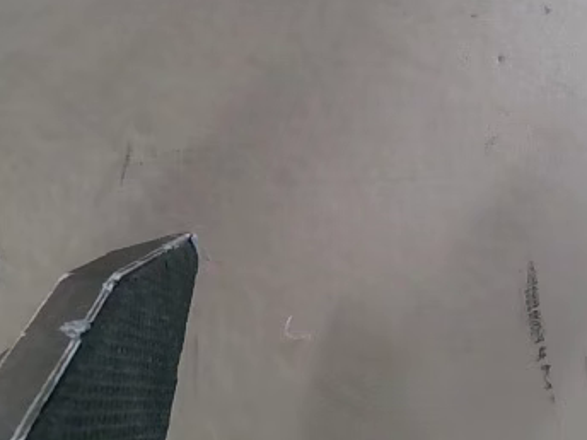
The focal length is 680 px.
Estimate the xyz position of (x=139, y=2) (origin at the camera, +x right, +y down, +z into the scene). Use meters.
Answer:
(-0.045, -0.063, 0.198)

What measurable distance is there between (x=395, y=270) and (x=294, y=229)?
0.083 ft

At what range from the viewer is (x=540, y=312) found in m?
0.14

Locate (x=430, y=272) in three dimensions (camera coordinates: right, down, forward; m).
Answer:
(0.031, 0.012, 0.149)

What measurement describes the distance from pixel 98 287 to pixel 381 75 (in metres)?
0.12

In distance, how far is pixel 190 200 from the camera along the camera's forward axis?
0.541ft

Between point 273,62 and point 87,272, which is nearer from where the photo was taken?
point 87,272

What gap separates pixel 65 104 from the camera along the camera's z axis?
0.599 ft

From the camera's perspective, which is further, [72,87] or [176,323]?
[72,87]

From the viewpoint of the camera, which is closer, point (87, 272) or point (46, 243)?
point (87, 272)

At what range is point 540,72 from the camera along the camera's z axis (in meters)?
0.17

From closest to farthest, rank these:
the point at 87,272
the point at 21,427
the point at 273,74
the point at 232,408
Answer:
the point at 21,427 < the point at 87,272 < the point at 232,408 < the point at 273,74

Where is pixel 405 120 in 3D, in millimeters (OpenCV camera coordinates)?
(29, -26, 169)

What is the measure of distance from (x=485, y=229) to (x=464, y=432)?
46 mm

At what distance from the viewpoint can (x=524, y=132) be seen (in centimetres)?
16.5

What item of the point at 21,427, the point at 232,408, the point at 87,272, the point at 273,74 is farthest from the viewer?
the point at 273,74

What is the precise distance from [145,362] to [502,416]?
80mm

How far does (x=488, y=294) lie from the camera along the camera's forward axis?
0.14 m

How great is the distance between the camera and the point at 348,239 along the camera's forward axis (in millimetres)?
155

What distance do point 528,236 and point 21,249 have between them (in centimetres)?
11.8

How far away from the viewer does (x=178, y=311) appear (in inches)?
3.82

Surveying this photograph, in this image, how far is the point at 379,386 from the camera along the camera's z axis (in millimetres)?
139

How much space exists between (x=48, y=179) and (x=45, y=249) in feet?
0.06
